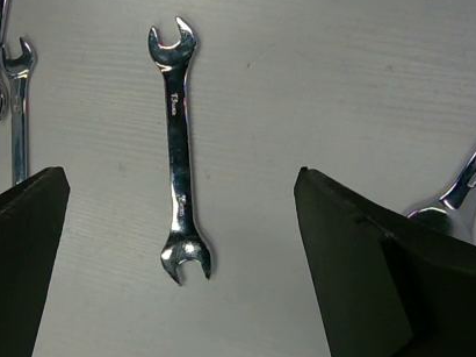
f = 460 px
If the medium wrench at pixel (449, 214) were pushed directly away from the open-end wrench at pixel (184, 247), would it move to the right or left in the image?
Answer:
Right.
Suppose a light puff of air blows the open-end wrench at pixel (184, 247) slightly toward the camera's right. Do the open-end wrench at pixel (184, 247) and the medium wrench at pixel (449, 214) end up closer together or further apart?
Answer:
Closer together.
